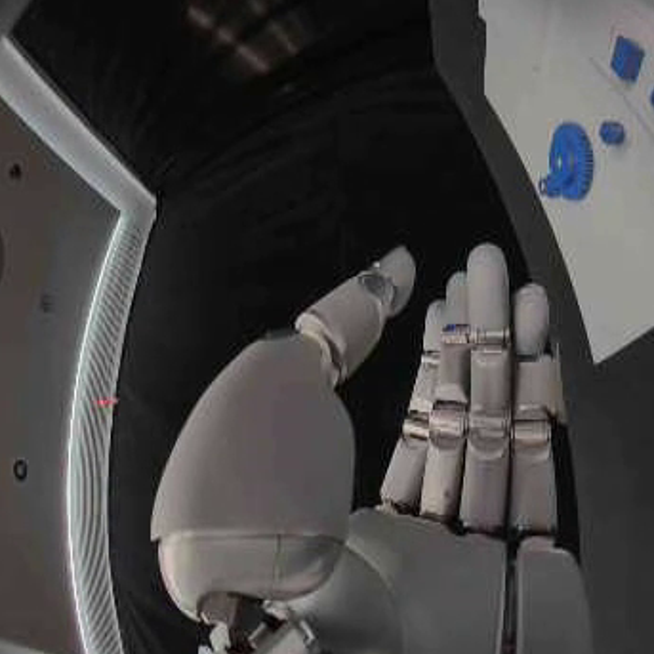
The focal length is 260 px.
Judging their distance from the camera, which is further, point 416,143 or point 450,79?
point 416,143

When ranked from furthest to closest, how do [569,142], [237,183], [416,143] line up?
[237,183] → [416,143] → [569,142]

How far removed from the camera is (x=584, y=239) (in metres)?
0.169

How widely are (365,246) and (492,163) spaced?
434 mm

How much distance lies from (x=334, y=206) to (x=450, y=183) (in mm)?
393

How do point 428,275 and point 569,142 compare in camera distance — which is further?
point 428,275

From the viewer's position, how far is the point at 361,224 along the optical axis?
0.819 metres

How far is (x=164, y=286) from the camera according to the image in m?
1.250

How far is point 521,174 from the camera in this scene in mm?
296

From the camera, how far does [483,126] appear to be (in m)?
0.398

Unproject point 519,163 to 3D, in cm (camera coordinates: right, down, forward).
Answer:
(27.2, -20.6, 29.2)

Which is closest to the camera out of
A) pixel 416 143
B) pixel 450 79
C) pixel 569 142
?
pixel 569 142

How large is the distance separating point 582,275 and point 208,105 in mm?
1711

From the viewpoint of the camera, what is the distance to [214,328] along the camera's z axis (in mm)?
973

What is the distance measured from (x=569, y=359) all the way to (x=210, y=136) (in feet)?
5.806

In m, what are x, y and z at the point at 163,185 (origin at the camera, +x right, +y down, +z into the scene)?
(-1.154, -0.799, 1.569)

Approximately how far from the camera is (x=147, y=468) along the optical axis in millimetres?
973

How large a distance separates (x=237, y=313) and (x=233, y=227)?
0.360 metres

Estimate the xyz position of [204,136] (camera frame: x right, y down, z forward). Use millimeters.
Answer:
(-746, -913, 1353)

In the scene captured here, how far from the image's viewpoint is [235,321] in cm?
93.3

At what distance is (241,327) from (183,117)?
1.193 meters

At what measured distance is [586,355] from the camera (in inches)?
7.91

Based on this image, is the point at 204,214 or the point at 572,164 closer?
the point at 572,164
